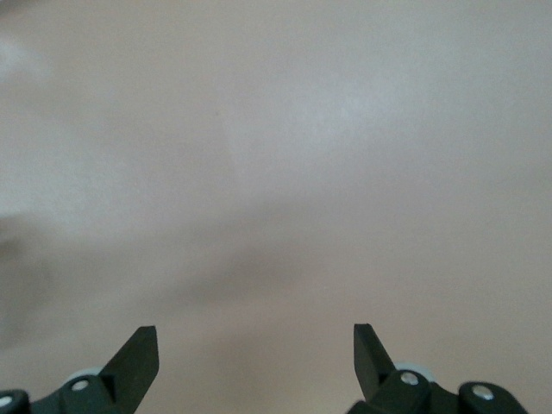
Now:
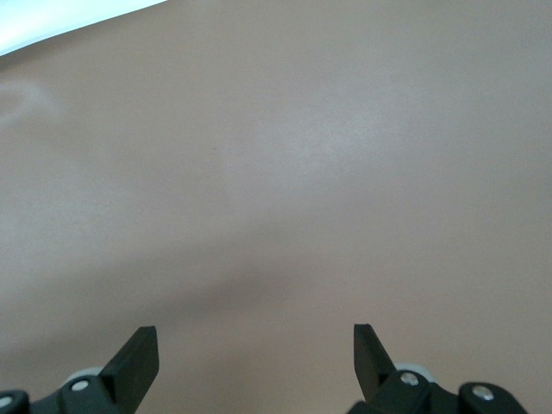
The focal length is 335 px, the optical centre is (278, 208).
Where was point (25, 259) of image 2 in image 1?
[15, 235]
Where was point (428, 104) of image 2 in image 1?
[460, 61]
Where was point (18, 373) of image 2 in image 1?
[14, 355]
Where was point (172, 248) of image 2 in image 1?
[171, 225]
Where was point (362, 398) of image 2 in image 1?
on the gripper
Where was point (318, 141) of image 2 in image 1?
[333, 105]
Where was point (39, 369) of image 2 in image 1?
[35, 351]
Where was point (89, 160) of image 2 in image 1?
[79, 128]
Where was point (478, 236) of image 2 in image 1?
[512, 213]
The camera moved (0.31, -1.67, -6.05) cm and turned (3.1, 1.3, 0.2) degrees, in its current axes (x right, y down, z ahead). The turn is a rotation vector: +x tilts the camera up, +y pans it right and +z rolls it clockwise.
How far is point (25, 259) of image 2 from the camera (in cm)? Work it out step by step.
Match in image 1: (15, 235)
Lens distortion: small
With the camera's turn undone = (15, 235) rotated by (-3.1, -1.3, -0.2) degrees = (1, 255)
Shift in x = 1 - 25 = -24 px
Pixels from centre = 1 - 278 = -277 px
Depth = (focal length · move right - pixels from centre · move ahead) / shift = (335 · 0.31 - (-277) · (-6.05)) / (-24) = (103.85 - 1675.85) / (-24) = -1572 / (-24) = 65.5 cm
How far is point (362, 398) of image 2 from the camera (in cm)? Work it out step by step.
Match in image 1: it moves with the camera, so can't triangulate
Depth by eye ≈ 66.1 cm
